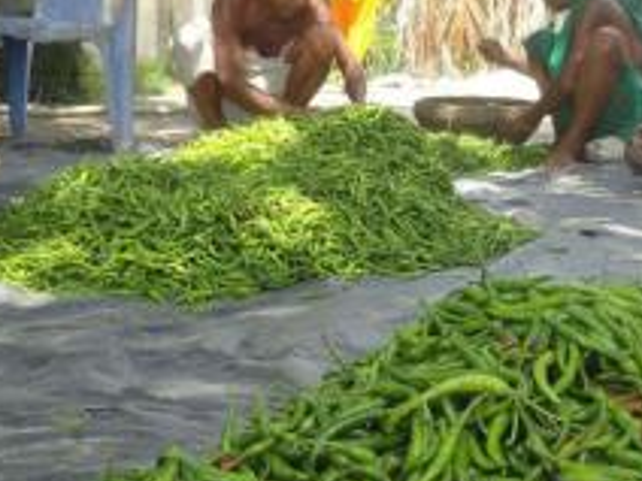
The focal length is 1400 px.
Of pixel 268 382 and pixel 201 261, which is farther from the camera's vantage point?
pixel 201 261

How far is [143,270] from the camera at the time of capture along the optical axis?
17.4ft

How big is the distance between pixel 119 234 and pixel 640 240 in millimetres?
2304

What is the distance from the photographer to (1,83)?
11.9 metres

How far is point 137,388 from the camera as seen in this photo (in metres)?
4.00

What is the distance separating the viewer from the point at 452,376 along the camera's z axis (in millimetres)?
2349

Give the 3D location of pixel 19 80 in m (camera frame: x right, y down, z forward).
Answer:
(-1.96, -1.05, 9.70)

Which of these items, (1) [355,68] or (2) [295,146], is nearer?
(2) [295,146]

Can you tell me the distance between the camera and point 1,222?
5.86 m

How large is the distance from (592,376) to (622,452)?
0.23 m

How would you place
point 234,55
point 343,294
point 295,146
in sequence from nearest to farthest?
point 343,294
point 295,146
point 234,55

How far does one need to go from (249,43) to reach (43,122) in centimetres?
186

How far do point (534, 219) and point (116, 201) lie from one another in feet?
6.90

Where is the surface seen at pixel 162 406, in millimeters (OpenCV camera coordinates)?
(-422, 450, 3831)

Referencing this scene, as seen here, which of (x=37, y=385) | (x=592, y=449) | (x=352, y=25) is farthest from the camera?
(x=352, y=25)

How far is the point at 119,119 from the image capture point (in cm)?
908

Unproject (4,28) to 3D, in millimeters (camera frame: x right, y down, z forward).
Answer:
(-1937, -1305, 9165)

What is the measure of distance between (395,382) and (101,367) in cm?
195

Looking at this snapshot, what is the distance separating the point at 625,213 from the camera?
7.00 meters

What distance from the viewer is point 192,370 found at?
4191mm

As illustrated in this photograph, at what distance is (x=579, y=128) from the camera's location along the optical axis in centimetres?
897

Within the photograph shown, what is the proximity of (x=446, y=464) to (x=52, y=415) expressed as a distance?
1749 mm

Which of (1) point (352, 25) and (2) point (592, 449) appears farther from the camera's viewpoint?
(1) point (352, 25)
